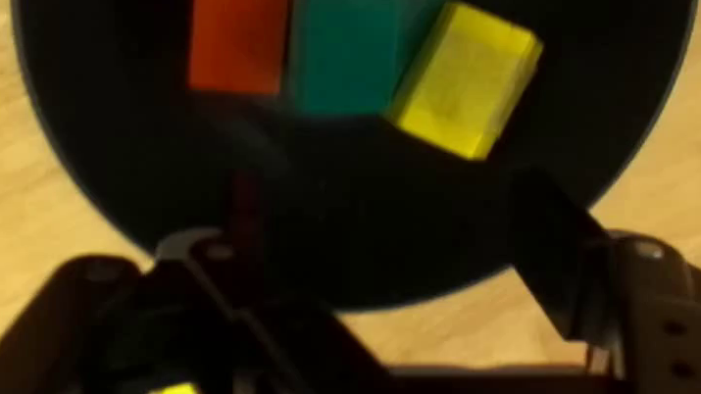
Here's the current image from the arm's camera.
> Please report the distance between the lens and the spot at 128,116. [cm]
20.4
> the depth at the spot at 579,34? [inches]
8.7
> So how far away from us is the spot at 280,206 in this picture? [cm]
23.8
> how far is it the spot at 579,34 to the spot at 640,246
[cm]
10.7
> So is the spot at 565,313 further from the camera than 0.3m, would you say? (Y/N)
N
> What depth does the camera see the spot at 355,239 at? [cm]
23.3
